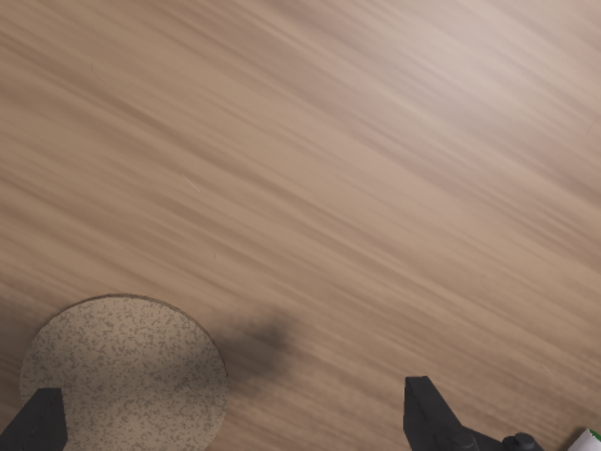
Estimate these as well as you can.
Of pixel <200, 361> and pixel <51, 25>, which has the smaller depth?
(1) pixel <200, 361>
(2) pixel <51, 25>
=> (2) pixel <51, 25>
Please give distance of the coaster located at <130, 375> from pixel <51, 25>.
(1) 5.7 inches
(2) 3.2 inches
=> (1) 5.7 inches
the depth at the coaster located at <130, 375>?
(1) 20.7 inches
(2) 44.9 inches
(3) 97.2 inches
(4) 9.6 inches
=> (4) 9.6 inches
So how far is pixel <432, 93> from pixel <180, 28>?
(1) 1.9 inches
(2) 3.9 inches
=> (2) 3.9 inches
For this image, determine the depth of pixel <432, 93>.
(1) 2.5 inches
(2) 1.3 inches
(3) 8.9 inches
(4) 4.7 inches
=> (3) 8.9 inches
depth from camera for pixel <243, 65>
(1) 8.5 inches
(2) 2.0 inches
(3) 1.0 inches
(4) 4.2 inches
=> (1) 8.5 inches
